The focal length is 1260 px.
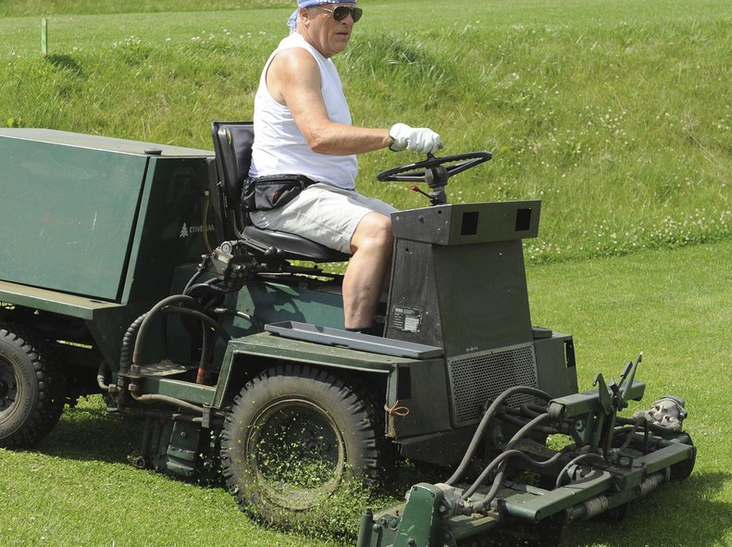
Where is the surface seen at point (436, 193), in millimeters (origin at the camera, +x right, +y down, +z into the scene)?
(288, -326, 5165)

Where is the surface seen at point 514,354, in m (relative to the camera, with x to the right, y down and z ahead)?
(0.61, 0.33, 5.25)

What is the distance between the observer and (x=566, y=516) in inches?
182

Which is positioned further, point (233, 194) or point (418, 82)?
point (418, 82)

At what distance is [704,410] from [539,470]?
249 centimetres

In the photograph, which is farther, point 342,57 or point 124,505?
point 342,57

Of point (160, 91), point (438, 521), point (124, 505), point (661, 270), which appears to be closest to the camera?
point (438, 521)

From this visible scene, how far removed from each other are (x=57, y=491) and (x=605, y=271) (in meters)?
7.06

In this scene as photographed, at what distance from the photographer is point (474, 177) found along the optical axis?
13466mm

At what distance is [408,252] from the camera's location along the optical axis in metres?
4.97

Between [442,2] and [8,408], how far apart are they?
2112cm

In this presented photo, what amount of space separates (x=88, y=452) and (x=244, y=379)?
123 cm

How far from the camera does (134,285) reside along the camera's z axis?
5627 millimetres

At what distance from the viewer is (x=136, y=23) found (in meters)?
19.9

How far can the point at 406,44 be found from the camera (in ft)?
51.5

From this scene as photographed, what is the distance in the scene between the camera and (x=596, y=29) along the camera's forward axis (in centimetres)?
1774

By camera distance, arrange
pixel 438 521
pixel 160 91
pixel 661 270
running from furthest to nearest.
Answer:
pixel 160 91
pixel 661 270
pixel 438 521

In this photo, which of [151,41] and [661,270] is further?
[151,41]

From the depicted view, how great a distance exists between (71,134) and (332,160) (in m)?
1.77

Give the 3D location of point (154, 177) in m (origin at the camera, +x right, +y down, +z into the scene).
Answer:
(-0.94, -0.43, 5.58)

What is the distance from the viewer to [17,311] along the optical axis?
605 cm

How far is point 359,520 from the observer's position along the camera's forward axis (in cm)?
474

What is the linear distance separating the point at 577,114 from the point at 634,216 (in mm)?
2418
